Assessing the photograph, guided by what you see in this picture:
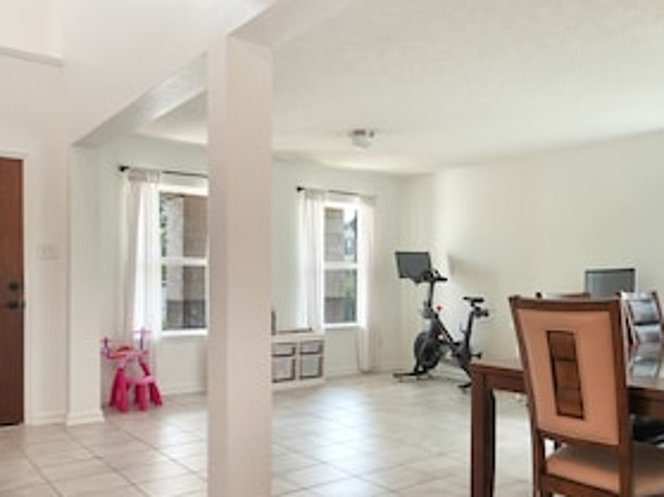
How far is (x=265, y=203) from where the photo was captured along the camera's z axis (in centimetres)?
277

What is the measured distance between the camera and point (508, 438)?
4.13 m

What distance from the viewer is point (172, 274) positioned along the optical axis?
20.2 feet

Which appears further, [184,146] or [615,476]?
[184,146]

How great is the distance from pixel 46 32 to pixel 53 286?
1.89m

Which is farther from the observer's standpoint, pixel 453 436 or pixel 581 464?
pixel 453 436

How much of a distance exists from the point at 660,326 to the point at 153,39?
333 centimetres

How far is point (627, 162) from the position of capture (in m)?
5.17

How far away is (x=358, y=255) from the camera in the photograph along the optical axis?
7.34 m

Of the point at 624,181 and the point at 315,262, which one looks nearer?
the point at 624,181

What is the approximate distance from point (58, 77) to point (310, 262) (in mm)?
2908

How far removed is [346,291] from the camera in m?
7.26

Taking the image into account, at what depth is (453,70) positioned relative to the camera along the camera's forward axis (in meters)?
3.77

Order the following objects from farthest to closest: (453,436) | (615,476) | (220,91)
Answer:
(453,436) → (220,91) → (615,476)

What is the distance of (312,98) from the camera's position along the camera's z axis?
14.8ft

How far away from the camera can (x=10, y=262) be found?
4.91 metres

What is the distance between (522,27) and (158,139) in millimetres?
3886

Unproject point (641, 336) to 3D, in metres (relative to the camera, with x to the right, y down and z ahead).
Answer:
(1.86, 0.53, 3.43)

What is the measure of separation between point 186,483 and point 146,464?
501 millimetres

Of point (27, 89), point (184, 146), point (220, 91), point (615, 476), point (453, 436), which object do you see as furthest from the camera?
point (184, 146)

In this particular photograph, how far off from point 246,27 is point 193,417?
3.37 meters

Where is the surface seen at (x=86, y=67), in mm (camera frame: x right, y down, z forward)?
(-1573, -1188, 4549)

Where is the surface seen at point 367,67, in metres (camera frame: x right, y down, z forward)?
(0.25, -1.08, 3.82)
